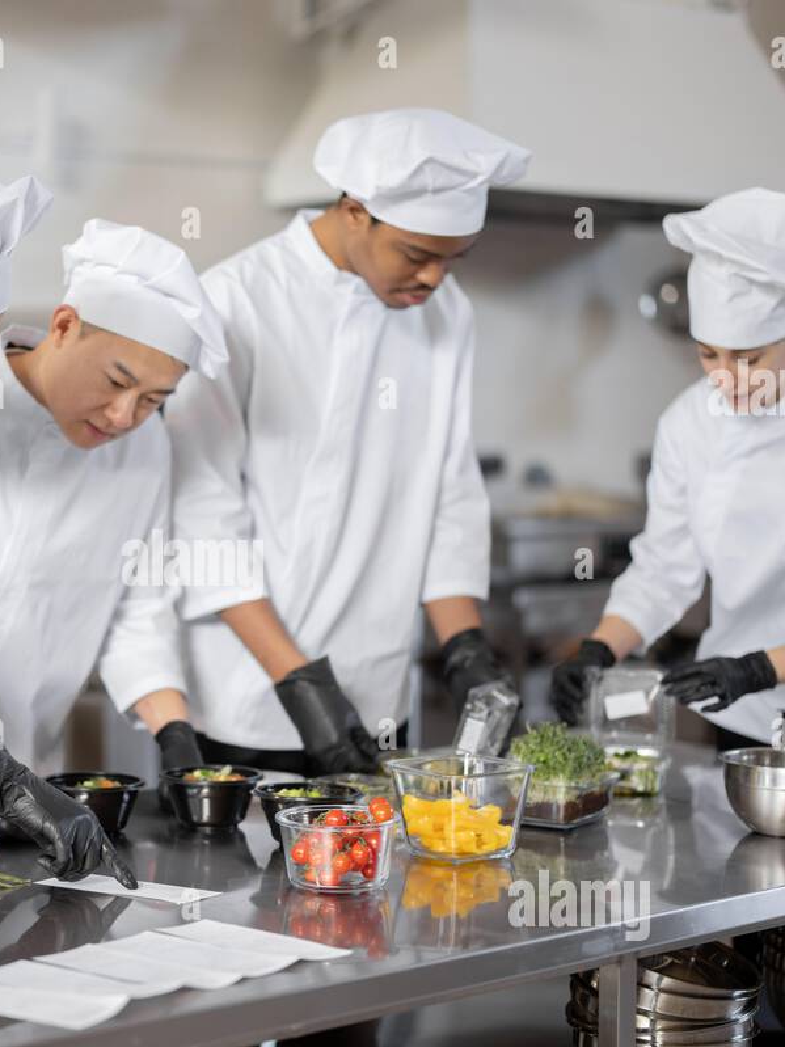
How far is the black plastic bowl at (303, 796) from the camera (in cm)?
227.1
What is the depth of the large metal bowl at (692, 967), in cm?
241.0
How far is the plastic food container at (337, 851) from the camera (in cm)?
200.8
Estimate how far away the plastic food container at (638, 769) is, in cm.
266.0
